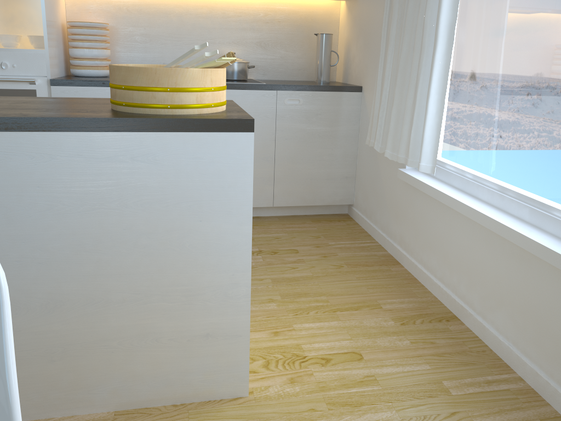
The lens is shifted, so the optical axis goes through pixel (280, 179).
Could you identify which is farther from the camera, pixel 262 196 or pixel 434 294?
pixel 262 196

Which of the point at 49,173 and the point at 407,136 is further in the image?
the point at 407,136

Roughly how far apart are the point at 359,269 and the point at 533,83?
1311 millimetres

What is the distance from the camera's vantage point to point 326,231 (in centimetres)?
326

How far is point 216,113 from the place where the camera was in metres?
1.52

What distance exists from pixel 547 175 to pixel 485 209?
287mm

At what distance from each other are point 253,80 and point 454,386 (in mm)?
2468

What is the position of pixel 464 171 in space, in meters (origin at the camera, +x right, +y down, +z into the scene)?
(0.87, -0.04, 2.30)

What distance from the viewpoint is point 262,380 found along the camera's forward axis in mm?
1742

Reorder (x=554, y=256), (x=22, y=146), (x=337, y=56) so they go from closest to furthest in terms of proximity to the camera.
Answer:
(x=22, y=146) < (x=554, y=256) < (x=337, y=56)

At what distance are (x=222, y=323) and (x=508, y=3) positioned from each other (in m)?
1.69

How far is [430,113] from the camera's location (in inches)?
89.9

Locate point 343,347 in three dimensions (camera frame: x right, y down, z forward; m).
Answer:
(0.26, 0.68, 1.96)

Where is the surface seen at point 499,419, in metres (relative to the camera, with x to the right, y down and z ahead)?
(0.72, 0.79, 1.59)

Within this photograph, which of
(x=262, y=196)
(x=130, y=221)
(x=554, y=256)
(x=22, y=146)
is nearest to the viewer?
(x=22, y=146)

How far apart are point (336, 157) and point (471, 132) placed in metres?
1.27

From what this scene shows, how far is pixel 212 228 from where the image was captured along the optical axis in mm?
1484

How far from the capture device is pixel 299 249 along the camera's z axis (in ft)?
9.64

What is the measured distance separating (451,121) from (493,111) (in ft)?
1.11

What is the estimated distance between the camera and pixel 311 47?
379cm

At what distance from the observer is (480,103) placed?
2191 millimetres

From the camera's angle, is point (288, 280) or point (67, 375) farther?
point (288, 280)

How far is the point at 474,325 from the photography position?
2094mm
